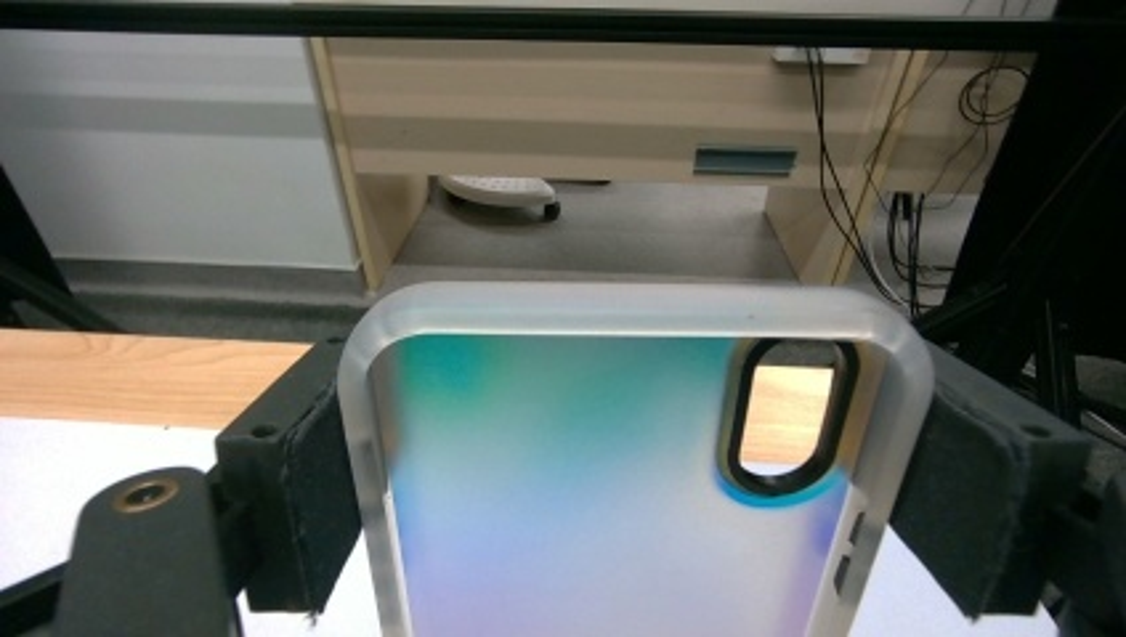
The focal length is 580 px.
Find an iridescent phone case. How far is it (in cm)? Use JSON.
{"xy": [540, 399], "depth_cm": 7.1}
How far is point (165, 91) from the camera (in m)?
1.233
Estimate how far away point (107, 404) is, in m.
0.341
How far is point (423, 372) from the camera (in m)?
0.068
